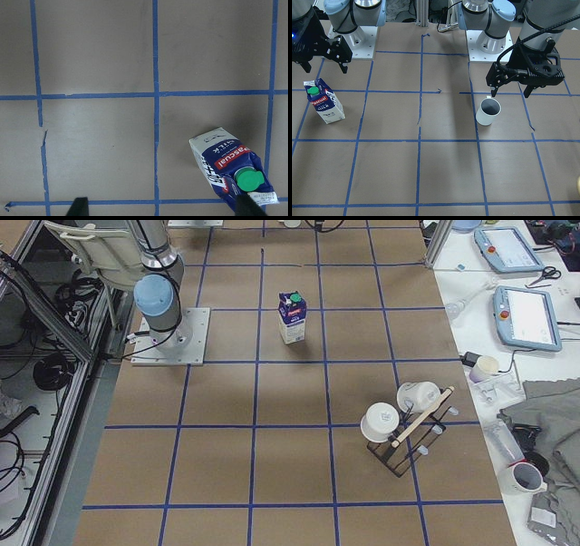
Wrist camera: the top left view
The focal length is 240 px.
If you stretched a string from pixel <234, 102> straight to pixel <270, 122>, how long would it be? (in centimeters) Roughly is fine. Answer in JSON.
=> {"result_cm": 9}
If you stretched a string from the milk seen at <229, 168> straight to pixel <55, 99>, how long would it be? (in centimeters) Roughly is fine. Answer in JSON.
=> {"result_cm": 36}
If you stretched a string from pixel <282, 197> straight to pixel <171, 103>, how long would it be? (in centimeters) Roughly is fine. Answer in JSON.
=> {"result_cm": 33}
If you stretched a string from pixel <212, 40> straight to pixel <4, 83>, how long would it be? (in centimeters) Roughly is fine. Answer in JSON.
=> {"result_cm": 43}
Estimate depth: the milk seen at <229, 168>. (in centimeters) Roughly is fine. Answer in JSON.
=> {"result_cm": 33}
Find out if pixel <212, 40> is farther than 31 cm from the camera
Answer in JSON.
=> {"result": true}
